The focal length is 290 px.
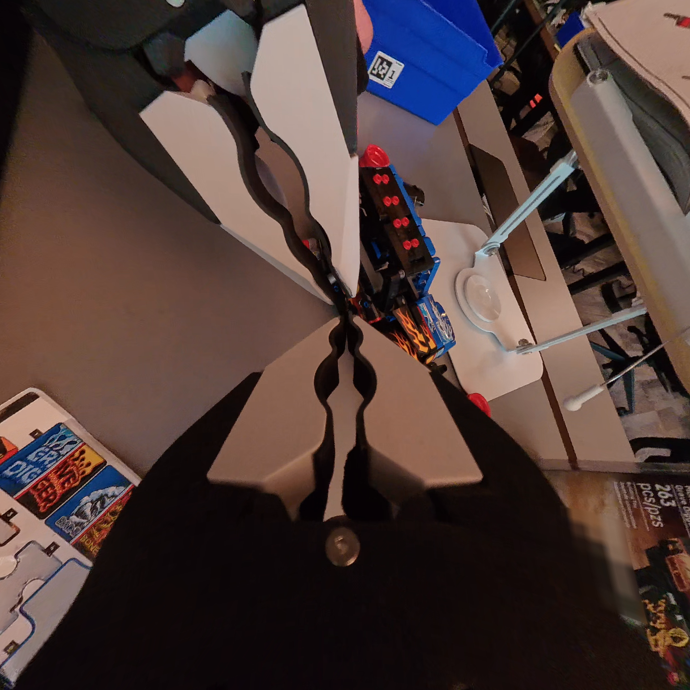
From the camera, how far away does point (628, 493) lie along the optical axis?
8.23 inches

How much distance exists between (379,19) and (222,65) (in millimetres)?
338

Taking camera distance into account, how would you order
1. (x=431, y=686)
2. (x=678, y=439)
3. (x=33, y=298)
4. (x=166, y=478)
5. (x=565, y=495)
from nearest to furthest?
(x=431, y=686) < (x=166, y=478) < (x=33, y=298) < (x=565, y=495) < (x=678, y=439)

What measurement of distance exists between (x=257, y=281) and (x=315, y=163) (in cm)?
13.5

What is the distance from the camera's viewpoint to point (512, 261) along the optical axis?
17.18 inches

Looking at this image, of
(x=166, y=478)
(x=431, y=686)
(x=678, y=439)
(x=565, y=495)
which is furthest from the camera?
(x=678, y=439)

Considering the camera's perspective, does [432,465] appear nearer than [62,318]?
Yes

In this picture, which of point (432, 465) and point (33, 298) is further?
point (33, 298)

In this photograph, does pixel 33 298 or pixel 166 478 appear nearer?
pixel 166 478

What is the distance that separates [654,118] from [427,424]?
276 millimetres

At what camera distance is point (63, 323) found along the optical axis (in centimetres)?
16.4

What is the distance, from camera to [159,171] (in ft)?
0.359

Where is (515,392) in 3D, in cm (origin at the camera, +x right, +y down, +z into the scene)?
(20.0, 5.5, 33.9)

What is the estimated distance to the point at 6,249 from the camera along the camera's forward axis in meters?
0.162

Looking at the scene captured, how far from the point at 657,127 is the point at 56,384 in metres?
0.391

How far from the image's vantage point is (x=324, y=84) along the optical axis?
0.095 meters

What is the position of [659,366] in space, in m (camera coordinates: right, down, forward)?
(1.759, 0.120, 1.623)

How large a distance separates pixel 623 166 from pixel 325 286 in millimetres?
230

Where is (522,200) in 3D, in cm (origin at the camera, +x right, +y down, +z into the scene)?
(32.3, -26.3, 52.8)

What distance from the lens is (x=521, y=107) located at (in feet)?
6.898

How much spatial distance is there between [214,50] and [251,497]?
14.3 centimetres

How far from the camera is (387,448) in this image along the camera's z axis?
7.1 cm

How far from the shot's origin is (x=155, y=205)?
209mm
